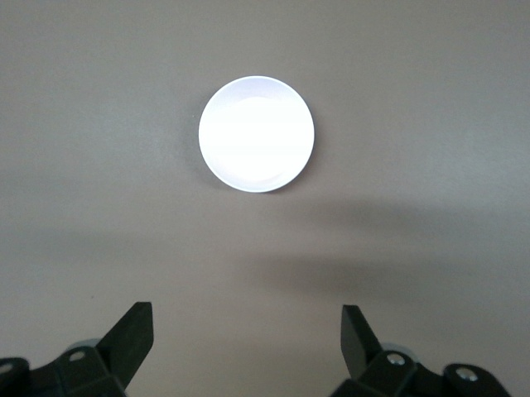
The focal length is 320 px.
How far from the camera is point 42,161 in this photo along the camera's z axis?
0.386 m

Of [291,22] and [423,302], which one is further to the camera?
[423,302]

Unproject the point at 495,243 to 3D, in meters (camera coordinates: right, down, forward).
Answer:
(0.271, 0.050, 0.379)

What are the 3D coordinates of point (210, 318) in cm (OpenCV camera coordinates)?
(-7.1, 14.4, 39.8)

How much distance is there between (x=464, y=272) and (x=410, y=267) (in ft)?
0.213

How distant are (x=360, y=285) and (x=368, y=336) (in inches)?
11.12

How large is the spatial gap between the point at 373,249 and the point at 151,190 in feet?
0.906

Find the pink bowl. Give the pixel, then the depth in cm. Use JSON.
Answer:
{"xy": [256, 134], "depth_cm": 37.2}

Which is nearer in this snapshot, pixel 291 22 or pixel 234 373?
pixel 291 22

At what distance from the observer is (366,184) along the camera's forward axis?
37.9 cm

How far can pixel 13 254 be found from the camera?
398mm

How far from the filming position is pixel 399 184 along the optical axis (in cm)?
37.7

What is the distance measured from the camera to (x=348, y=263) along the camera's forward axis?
1.270 feet

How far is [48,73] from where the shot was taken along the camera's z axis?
0.376 m

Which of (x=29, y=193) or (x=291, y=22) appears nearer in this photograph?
(x=291, y=22)

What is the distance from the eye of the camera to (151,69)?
374mm

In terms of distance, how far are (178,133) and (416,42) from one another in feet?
0.963

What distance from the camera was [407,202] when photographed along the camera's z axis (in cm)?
37.8
